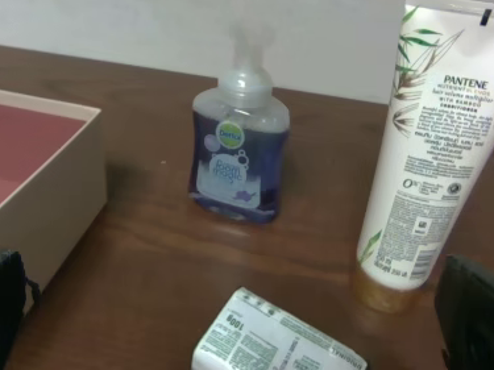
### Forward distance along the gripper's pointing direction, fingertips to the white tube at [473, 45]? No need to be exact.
~15 cm

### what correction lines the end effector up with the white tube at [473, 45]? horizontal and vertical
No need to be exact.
13 cm to the right / 2 cm up

